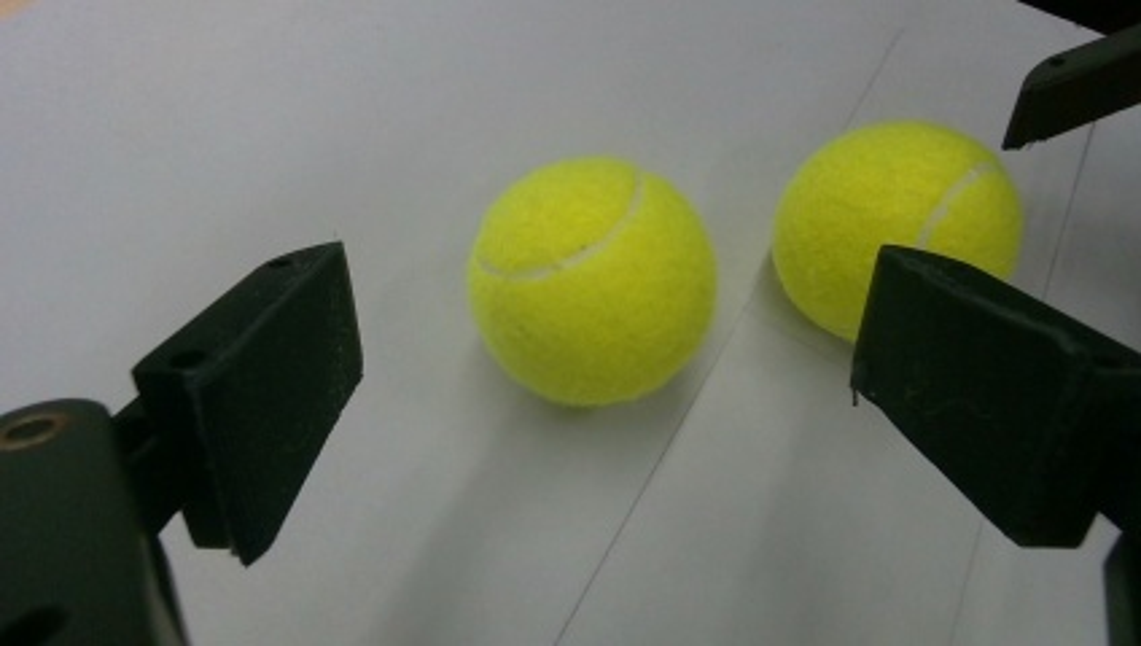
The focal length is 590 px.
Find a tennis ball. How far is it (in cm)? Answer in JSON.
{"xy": [593, 265], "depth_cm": 13.1}
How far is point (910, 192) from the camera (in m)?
0.150
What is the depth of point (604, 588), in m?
0.158
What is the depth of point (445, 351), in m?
0.184
